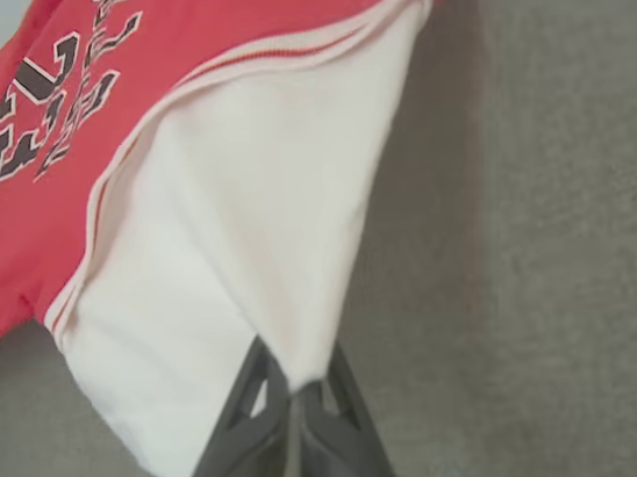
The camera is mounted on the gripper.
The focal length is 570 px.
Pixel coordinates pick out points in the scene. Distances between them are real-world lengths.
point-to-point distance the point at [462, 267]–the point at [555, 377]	29 millimetres.
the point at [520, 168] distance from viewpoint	119 millimetres.
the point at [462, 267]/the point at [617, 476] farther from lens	The point at [462, 267].
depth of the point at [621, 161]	109 millimetres.
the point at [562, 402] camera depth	106 millimetres.
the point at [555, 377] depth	107 millimetres.
